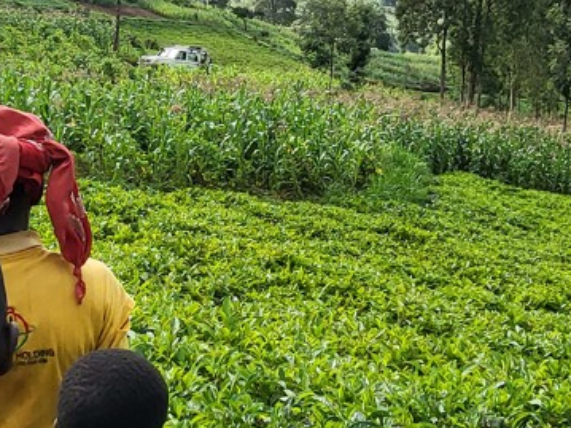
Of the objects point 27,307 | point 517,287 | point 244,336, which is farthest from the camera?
point 517,287

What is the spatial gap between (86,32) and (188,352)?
32.6 meters

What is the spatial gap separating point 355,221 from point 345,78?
30096 mm

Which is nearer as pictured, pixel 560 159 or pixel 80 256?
pixel 80 256

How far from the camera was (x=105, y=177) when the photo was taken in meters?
11.3

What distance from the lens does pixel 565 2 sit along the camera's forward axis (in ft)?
102

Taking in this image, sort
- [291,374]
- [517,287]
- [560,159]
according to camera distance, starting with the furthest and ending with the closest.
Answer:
1. [560,159]
2. [517,287]
3. [291,374]

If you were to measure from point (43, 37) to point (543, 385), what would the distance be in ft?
92.3

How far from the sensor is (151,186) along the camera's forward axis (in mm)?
11087

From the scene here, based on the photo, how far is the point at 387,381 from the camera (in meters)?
4.81

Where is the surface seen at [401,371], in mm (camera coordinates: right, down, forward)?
(842, 1144, 5630)

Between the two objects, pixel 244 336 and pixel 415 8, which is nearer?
pixel 244 336

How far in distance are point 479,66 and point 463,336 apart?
25.4 meters

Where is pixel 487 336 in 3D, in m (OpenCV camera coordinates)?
(1.77, 1.07, 6.80)

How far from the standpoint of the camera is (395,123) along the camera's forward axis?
1781 cm

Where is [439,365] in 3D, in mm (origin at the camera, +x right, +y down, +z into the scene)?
(1123, 1100, 5651)

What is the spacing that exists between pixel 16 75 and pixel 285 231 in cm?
778

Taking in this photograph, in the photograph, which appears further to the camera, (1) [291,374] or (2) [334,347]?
(2) [334,347]

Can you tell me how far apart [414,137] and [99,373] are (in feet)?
51.8

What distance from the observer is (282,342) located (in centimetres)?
550

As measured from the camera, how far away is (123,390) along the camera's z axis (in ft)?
5.58

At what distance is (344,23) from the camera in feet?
149

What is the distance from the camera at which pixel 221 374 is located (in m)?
4.48
